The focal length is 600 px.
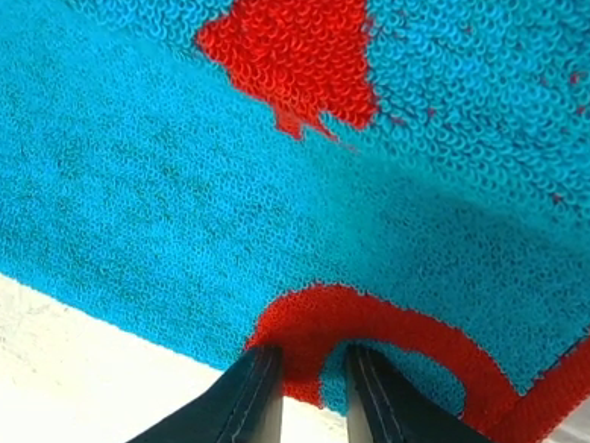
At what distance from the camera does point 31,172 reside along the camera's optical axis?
0.503 feet

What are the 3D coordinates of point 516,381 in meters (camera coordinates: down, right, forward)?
(0.035, 0.048, 0.125)

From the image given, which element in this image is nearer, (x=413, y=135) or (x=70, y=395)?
(x=413, y=135)

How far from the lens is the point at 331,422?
16.7 cm

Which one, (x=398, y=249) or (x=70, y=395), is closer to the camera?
(x=398, y=249)

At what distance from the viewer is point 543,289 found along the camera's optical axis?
11.4cm

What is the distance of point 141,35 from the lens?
0.119 meters

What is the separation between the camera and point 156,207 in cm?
14.4

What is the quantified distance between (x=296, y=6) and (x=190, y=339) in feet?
0.296

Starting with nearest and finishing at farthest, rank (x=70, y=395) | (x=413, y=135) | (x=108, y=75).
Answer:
(x=413, y=135), (x=108, y=75), (x=70, y=395)

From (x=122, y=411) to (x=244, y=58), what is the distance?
150 mm

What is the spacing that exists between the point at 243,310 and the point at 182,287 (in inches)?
0.67

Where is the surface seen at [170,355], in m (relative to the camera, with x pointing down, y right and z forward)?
(0.042, -0.039, 0.183)

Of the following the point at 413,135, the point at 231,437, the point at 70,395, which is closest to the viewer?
the point at 231,437

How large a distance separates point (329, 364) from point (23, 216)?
0.090m

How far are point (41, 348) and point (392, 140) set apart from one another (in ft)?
0.533

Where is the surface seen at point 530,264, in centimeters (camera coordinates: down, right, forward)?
(0.8, 4.5, 11.3)

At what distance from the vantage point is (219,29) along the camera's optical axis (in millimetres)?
111

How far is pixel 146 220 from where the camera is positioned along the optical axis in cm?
14.6

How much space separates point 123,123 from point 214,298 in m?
0.046

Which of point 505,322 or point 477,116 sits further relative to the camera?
point 505,322

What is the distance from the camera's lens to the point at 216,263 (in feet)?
0.472

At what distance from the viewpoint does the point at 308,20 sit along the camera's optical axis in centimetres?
10.5
